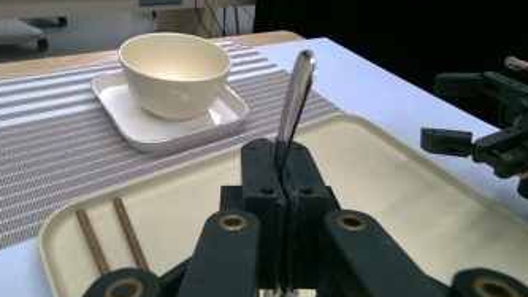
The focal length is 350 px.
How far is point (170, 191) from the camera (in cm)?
30.5
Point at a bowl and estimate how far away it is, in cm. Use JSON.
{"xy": [176, 65], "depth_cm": 42.6}
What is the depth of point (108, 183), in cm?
30.5
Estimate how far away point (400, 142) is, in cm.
40.5
